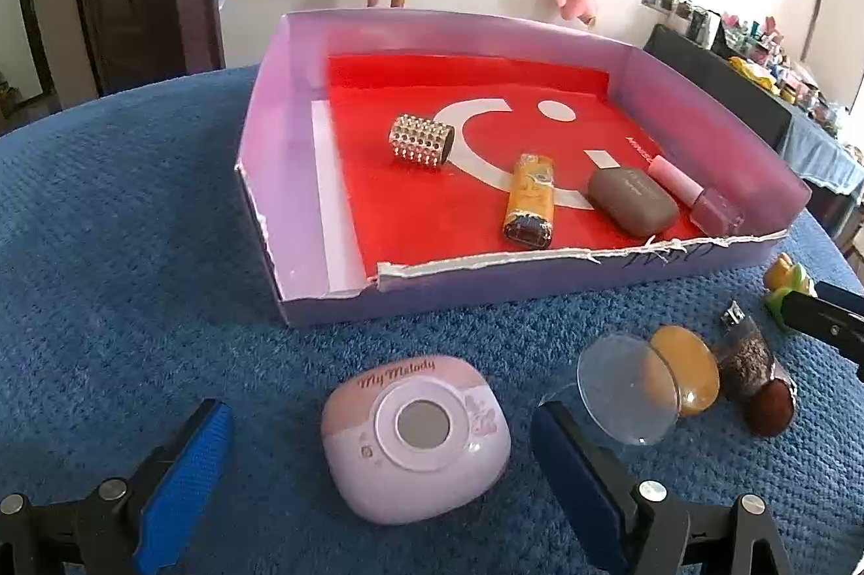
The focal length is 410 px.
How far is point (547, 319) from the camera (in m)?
0.151
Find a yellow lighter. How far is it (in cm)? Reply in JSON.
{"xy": [528, 198], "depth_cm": 17.8}
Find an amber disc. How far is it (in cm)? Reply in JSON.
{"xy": [686, 368], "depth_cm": 11.8}
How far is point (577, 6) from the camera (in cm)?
88.8
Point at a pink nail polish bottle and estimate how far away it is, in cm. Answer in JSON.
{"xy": [697, 195], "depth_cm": 19.7}
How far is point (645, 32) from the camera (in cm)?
101.0
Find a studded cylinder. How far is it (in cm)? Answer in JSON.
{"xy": [420, 140], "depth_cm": 20.0}
